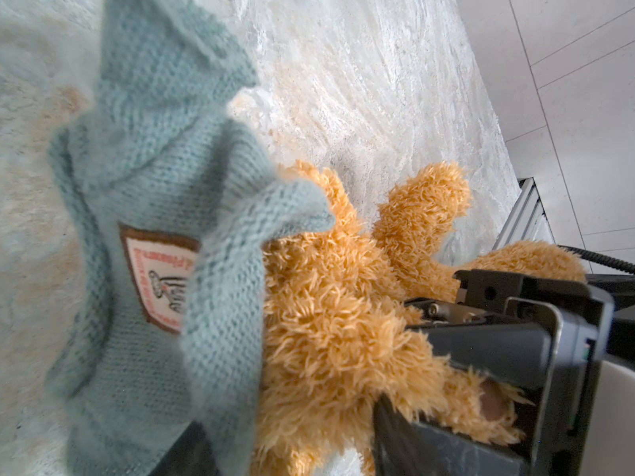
Does the gap between the lens and pixel (520, 160) exceed 20 cm?
Yes

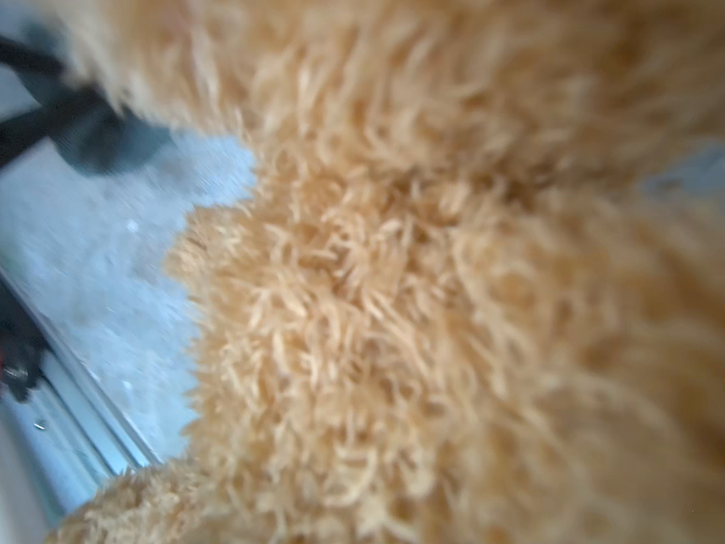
Does the gap between the lens and pixel (295, 452) exceed 3 cm?
Yes

